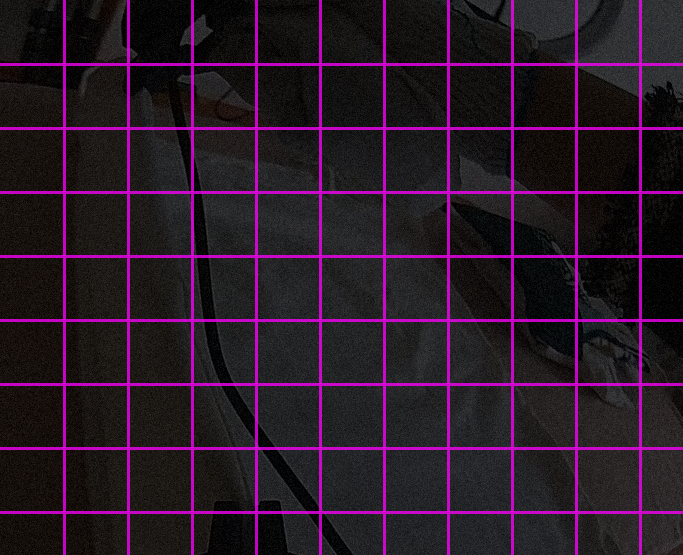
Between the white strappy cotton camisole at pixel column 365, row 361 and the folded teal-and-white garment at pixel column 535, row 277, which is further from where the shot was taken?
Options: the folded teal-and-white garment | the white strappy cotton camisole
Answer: the folded teal-and-white garment
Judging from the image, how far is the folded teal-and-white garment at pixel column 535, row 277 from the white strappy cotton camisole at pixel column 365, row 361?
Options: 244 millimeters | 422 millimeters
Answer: 244 millimeters
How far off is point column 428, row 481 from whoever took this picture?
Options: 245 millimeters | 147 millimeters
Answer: 245 millimeters
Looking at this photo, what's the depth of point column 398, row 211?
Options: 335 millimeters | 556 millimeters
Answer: 556 millimeters
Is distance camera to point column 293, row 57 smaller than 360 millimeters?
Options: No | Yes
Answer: Yes
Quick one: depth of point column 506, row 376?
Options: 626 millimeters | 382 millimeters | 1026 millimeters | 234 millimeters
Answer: 382 millimeters
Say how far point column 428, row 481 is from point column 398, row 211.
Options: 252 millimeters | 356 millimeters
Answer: 356 millimeters
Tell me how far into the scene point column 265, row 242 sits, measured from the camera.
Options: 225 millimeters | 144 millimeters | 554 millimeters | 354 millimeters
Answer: 354 millimeters
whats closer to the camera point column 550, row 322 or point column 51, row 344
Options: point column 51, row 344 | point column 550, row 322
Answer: point column 51, row 344
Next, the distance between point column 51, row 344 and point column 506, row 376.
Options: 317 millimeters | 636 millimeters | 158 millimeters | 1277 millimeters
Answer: 317 millimeters
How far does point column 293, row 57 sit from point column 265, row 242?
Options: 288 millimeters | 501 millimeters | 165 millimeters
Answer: 165 millimeters
